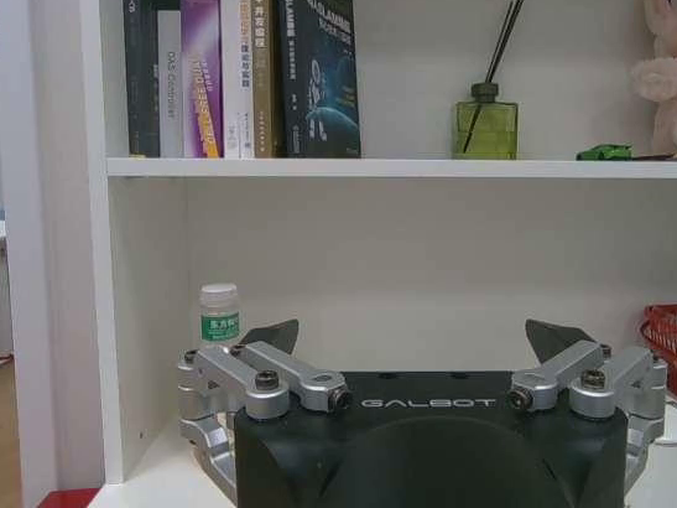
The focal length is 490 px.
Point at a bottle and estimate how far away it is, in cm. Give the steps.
Position in the image: (483, 123)
Edge pixels: (453, 120), (517, 120)
Apparent size = 517 - 453 = 64 px
Physical size ~ 9.5 cm
Depth = focal length * physical size / apparent size = 490 * 9.5 / 64 = 72.7 cm
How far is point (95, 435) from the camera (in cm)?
75.7
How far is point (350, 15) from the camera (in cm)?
70.3
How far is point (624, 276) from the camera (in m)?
0.798
